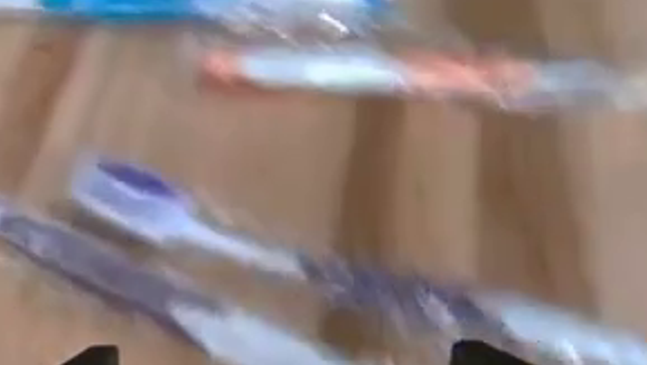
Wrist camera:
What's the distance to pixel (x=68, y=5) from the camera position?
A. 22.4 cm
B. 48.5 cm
A. 22.4 cm
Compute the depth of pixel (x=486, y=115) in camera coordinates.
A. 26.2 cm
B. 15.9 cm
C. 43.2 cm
A. 26.2 cm
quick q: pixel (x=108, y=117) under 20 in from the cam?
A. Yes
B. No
A. Yes
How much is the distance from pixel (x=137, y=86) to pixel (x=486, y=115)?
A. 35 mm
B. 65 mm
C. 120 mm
C. 120 mm
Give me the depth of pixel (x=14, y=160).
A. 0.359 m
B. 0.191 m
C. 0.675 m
B. 0.191 m
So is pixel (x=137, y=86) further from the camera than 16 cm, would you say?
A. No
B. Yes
B. Yes
